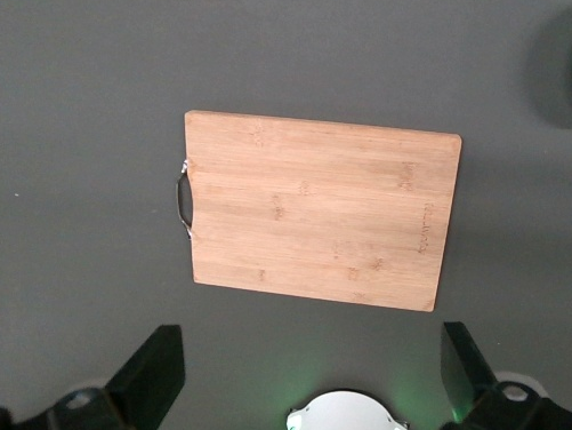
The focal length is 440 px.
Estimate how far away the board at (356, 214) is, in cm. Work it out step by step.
Physical size ≈ 32.5 cm
Edges: (192, 198), (447, 223)
Apparent size = √((447 - 192)² + (223 - 198)²) = 256 px
Depth = focal length × physical size / apparent size = 440 × 32.5 / 256 = 55.9 cm
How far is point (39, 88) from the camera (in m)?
0.554
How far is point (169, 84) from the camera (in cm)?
53.5
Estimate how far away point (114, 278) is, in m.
0.635
